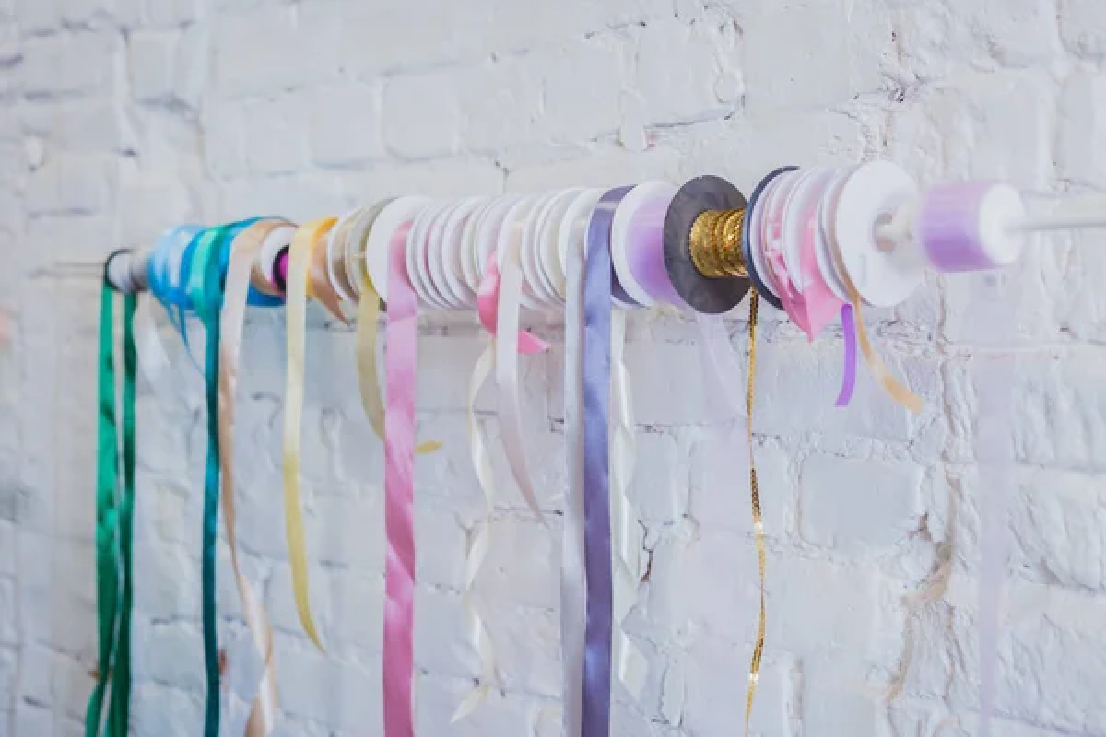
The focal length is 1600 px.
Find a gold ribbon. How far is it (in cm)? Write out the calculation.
Location: (756, 518)
Endpoints: (745, 736), (753, 290)
Span in the image = sqrt((753 - 745)**2 + (736 - 290)**2) = 446 px
Actual span ~ 22.4 cm
Distance = focal length * actual span / span in the image = 1600 * 22.4 / 446 = 80.4 cm
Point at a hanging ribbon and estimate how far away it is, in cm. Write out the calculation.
Location: (295, 413)
Endpoints: (303, 225), (314, 642)
Span in the image = sqrt((314 - 303)**2 + (642 - 225)**2) = 417 px
Actual span ~ 24.1 cm
Distance = focal length * actual span / span in the image = 1600 * 24.1 / 417 = 92.5 cm
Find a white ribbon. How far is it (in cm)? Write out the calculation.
Location: (625, 513)
Endpoints: (618, 310), (633, 697)
Span in the image = sqrt((633 - 618)**2 + (697 - 310)**2) = 387 px
Actual span ~ 20.9 cm
Distance = focal length * actual span / span in the image = 1600 * 20.9 / 387 = 86.4 cm
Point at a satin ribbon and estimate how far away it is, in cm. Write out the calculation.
Location: (485, 478)
Endpoints: (474, 710), (493, 253)
Span in the image = sqrt((493 - 474)**2 + (710 - 253)**2) = 457 px
Actual span ~ 24.9 cm
Distance = focal length * actual span / span in the image = 1600 * 24.9 / 457 = 87.2 cm
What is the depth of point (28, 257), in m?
1.21
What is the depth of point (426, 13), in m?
1.00
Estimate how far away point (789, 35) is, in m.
0.87
